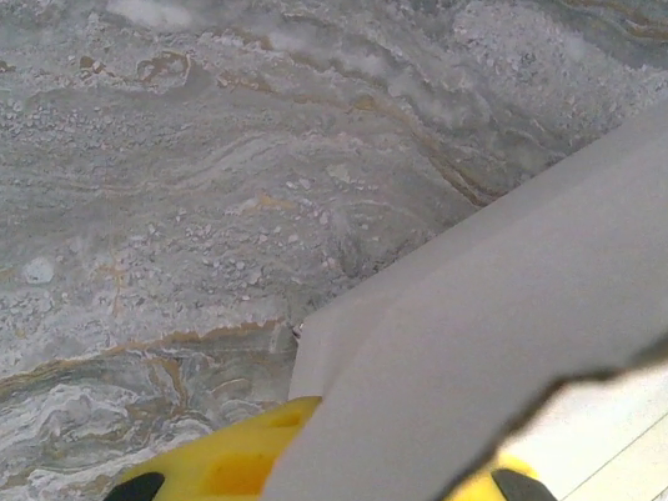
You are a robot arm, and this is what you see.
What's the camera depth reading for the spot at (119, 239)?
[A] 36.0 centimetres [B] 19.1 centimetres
[B]
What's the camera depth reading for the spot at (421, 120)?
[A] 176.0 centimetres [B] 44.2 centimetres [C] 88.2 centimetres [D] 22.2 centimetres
[D]
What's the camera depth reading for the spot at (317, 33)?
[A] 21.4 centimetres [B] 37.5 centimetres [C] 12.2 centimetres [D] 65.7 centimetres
[A]
